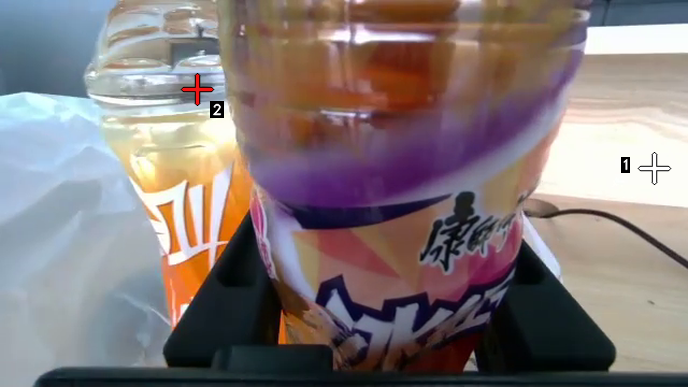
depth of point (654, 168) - 0.36 metres
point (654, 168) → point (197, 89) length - 0.45 metres
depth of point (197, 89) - 0.11 metres
